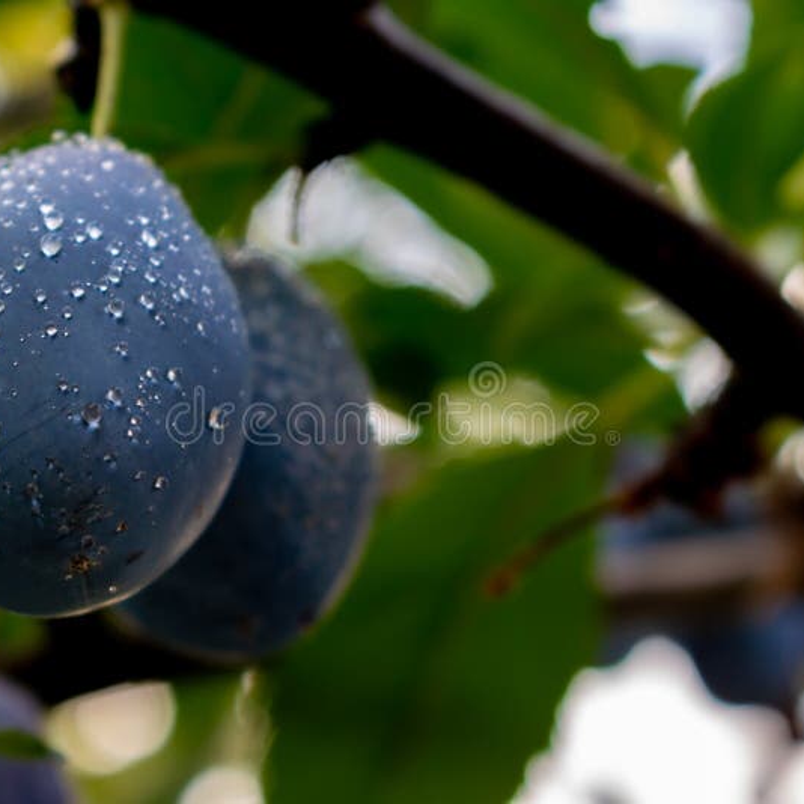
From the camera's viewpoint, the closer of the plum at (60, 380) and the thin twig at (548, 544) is the plum.
